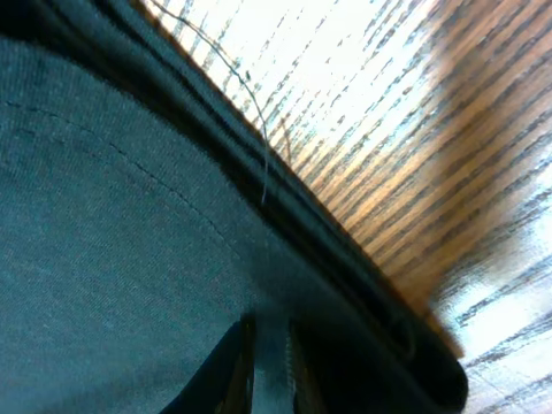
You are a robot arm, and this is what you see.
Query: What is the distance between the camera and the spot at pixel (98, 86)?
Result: 3.1 in
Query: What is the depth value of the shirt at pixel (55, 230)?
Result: 4.0 in
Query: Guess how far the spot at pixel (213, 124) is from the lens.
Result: 3.0 in
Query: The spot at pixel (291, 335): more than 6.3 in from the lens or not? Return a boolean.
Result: false
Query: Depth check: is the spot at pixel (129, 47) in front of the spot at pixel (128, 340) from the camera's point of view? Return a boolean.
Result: true
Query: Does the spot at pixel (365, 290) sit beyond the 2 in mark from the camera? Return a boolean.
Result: true
